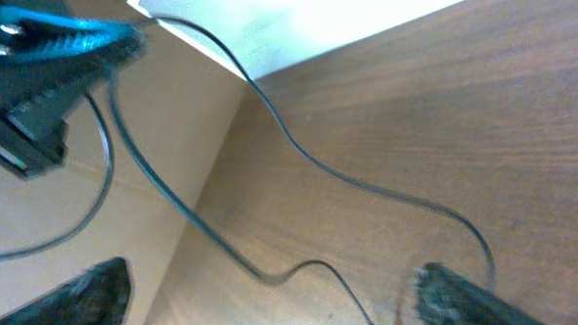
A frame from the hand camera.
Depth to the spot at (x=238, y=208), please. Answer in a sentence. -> I'd say 68.4 cm.
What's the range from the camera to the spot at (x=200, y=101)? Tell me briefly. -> Around 88.9 cm.
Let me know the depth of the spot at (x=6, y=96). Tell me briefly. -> About 15.0 cm.
